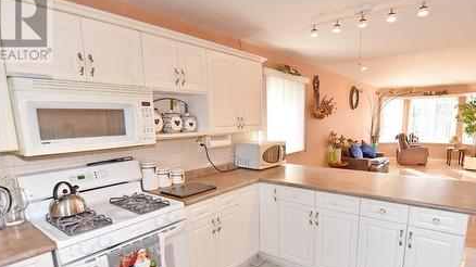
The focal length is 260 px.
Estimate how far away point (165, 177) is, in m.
2.33
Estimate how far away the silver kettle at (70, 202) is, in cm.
158.7
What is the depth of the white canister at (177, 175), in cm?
242.5
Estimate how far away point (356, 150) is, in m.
5.60
